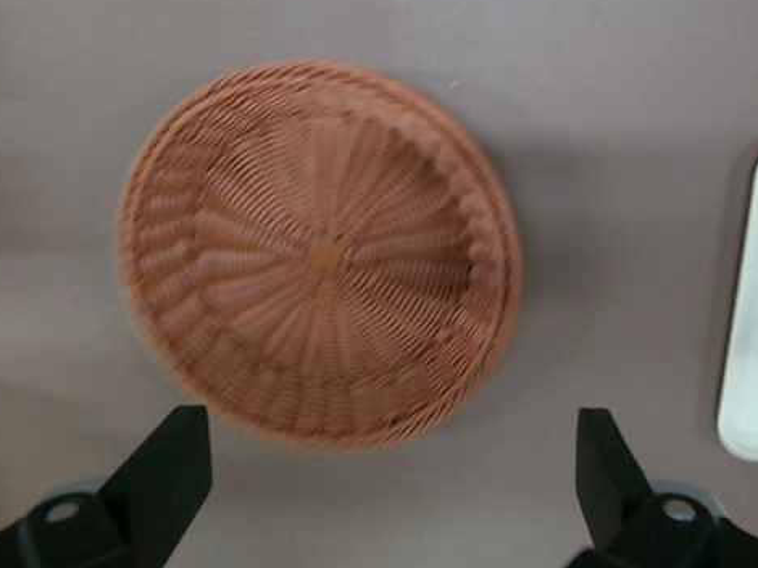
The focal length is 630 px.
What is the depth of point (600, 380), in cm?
50.9
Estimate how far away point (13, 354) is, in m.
0.55
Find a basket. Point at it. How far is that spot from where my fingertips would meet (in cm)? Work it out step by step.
Where the fingertips would meet: pixel (398, 417), depth ≈ 16.3 cm
Basket: pixel (320, 257), depth ≈ 49.3 cm
Forward = object depth − fingertip depth = 49.3 − 16.3 = 33.0 cm
Right of the fingertips ≈ -8.6 cm
Down from the fingertips ≈ -2.0 cm
Total distance = √(forward² + right² + down²) = √(33.0² + (-8.6)² + (-2.0)²) = 34.2 cm
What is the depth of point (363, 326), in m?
0.50
